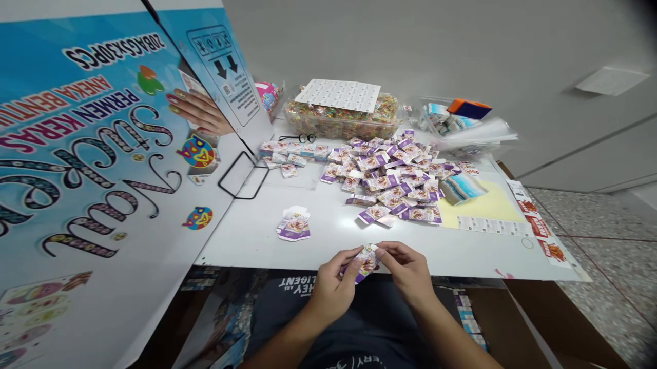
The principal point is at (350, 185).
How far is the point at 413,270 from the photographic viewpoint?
25.6 cm

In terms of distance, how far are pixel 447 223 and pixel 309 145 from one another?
517 millimetres

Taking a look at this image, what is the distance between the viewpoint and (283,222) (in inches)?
15.48

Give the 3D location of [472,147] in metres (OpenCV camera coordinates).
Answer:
(0.441, -0.181, 0.585)

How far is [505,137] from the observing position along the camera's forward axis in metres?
0.502

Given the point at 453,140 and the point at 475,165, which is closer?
the point at 453,140

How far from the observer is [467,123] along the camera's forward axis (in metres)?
0.648

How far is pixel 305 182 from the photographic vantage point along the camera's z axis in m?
0.480

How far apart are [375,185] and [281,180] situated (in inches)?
10.83

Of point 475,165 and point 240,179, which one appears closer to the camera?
point 240,179

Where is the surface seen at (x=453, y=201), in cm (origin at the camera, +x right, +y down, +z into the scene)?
(30.9, 6.6, 48.6)

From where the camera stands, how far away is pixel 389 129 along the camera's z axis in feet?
1.951

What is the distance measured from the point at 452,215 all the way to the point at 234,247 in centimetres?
55.8

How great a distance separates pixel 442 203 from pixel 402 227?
0.573ft

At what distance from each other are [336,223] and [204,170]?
0.318 metres

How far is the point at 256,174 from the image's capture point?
48.3 cm

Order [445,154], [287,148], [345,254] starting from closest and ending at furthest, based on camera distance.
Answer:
1. [345,254]
2. [287,148]
3. [445,154]

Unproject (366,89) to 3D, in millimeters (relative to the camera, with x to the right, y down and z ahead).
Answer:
(58, -470, 597)

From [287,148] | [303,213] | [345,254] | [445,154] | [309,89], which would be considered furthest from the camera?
[445,154]

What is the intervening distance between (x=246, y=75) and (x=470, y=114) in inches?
31.57

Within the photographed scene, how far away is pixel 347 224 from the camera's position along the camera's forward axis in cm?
41.9

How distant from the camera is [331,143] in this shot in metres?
0.614

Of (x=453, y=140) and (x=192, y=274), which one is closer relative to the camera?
(x=453, y=140)
